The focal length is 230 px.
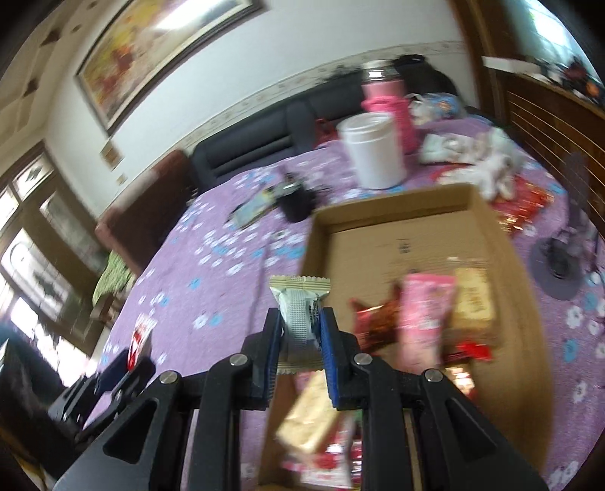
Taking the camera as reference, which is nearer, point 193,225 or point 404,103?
point 404,103

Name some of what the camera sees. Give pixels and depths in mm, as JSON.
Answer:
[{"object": "pink flask", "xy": [390, 98], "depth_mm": 308}, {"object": "flat card", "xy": [253, 208], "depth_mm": 468}, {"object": "white canister", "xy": [374, 151], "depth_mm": 298}, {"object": "open cardboard box", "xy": [488, 223], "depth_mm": 183}, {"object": "dark sofa", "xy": [265, 140], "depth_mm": 1334}]

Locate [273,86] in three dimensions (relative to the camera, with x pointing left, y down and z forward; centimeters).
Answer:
(18.1, -114.0, 127.3)

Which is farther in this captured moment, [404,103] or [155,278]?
[155,278]

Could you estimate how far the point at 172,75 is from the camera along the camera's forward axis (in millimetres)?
1189

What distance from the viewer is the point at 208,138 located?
1500 millimetres

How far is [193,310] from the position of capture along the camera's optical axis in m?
0.331

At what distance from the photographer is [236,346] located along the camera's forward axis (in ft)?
0.819

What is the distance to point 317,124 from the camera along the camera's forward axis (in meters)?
1.130

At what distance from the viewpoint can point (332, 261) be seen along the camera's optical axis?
275 mm

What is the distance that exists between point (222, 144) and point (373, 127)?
1433mm

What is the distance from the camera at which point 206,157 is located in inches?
58.31

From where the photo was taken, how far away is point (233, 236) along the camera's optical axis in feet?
1.445

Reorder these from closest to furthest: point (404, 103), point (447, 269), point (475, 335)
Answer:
point (475, 335)
point (447, 269)
point (404, 103)

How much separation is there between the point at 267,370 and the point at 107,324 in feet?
7.420

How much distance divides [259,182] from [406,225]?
1.300 feet

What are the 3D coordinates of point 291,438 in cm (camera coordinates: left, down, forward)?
(0.7, 13.2, 12.8)

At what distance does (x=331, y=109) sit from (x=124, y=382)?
1.413 meters
